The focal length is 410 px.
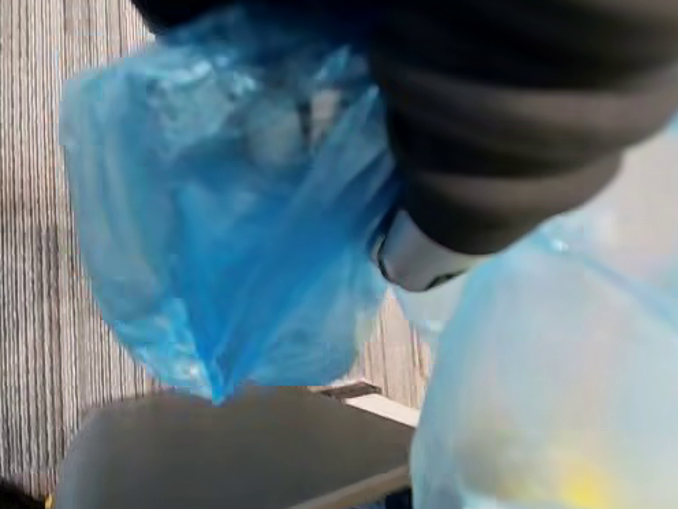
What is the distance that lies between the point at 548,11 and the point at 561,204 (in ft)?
0.105

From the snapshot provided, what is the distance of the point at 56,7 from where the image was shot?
19.34 inches

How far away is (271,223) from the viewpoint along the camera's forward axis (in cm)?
8.2

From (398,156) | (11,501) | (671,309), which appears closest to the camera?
(398,156)

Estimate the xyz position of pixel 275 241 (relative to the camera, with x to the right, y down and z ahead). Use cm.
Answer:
(-1.3, -0.3, 8.4)

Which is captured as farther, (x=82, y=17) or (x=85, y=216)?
(x=82, y=17)

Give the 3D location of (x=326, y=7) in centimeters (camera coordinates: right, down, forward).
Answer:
(-0.2, -4.0, 6.5)

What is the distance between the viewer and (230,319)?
9.3 centimetres

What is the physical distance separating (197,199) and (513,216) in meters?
0.055

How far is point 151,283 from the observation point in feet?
0.282

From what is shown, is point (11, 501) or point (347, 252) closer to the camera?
point (347, 252)

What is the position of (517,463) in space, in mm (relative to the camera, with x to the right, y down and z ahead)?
(65, 76, 153)

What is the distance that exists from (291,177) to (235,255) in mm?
20

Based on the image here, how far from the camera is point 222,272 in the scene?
0.085m

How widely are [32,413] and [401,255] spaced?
1.762 ft

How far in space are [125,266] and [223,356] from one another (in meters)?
0.031

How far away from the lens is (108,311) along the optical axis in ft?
0.310

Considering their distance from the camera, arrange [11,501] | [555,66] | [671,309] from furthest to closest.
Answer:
[11,501]
[671,309]
[555,66]

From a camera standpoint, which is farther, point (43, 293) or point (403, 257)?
point (43, 293)

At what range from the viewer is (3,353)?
44.5cm

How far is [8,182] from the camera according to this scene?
459mm

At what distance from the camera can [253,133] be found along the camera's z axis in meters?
0.071

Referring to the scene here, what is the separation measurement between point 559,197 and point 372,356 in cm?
63.7
